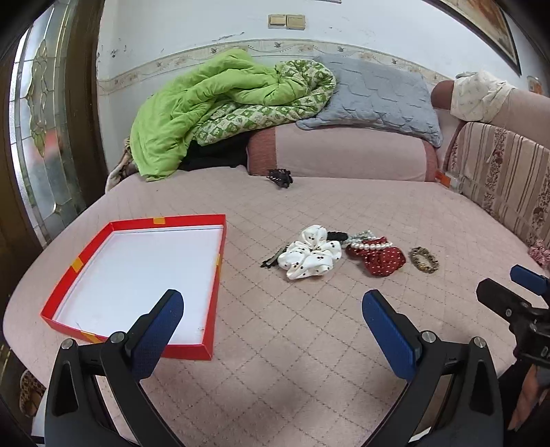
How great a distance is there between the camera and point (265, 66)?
0.676 m

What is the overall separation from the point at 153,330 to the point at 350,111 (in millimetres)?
796

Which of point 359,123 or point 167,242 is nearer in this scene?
point 167,242

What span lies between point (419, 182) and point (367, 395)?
81.2cm

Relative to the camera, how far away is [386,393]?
0.441 ft

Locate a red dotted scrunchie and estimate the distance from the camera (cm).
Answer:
(382, 260), 27.1 cm

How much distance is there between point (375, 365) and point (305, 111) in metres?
0.742

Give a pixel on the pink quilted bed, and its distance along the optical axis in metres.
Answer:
[309, 344], 0.194 metres

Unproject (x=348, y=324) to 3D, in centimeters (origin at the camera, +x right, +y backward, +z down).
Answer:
(8.4, -21.1, 10.6)

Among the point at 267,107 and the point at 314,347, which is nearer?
the point at 314,347

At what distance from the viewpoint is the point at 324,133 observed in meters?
0.675

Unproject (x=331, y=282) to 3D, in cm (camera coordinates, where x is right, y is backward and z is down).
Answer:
(7.9, -27.6, 7.1)

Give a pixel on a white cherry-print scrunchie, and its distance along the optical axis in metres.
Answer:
(309, 257), 0.266 metres

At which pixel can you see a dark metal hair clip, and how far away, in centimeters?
[272,259], 31.5 centimeters

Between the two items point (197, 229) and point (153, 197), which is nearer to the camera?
point (197, 229)

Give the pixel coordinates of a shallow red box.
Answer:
[220, 272]

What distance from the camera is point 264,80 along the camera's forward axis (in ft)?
2.134

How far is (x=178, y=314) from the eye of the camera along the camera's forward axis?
9.7 cm

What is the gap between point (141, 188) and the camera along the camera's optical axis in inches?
23.11

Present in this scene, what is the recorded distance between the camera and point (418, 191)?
59.6 cm

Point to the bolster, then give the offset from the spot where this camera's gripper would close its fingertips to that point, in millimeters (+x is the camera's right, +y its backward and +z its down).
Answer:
(344, 155), offset (250, -555, -300)

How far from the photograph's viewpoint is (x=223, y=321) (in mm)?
219

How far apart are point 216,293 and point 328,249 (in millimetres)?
167
